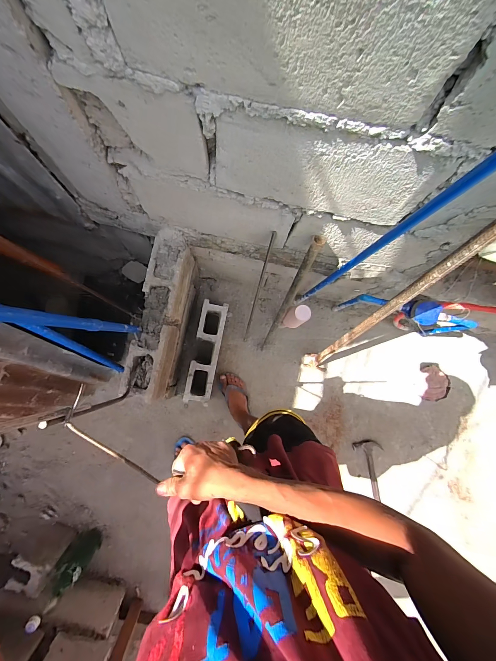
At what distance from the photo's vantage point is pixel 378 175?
0.497m

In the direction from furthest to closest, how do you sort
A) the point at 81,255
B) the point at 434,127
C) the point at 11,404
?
the point at 81,255
the point at 11,404
the point at 434,127

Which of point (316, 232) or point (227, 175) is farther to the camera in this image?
point (316, 232)

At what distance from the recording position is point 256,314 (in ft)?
4.231

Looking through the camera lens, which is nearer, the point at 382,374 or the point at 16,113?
the point at 16,113

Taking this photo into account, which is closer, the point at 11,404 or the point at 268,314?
the point at 11,404

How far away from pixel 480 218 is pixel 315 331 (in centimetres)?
77.9

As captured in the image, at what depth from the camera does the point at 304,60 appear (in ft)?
1.101

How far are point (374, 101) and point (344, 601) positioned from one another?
53.6cm

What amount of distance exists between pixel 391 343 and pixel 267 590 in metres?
1.237

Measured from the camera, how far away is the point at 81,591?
1041 mm

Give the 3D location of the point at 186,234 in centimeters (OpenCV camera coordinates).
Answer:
(-18.5, -28.8, 86.9)

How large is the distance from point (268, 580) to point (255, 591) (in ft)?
0.068

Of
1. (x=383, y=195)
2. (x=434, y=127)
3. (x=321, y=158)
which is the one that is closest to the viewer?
(x=434, y=127)

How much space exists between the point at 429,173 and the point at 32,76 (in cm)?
62.7

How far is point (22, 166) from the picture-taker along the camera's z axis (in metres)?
0.643

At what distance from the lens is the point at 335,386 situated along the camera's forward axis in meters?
1.271

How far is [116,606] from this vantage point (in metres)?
1.045

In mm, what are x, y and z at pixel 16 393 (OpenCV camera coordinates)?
(-684, 187, 855)

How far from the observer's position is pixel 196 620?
0.880 ft

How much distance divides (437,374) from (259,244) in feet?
3.302

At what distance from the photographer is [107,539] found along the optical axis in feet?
3.843

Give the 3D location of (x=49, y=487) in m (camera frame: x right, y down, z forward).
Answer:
(-0.812, 0.643, 1.179)
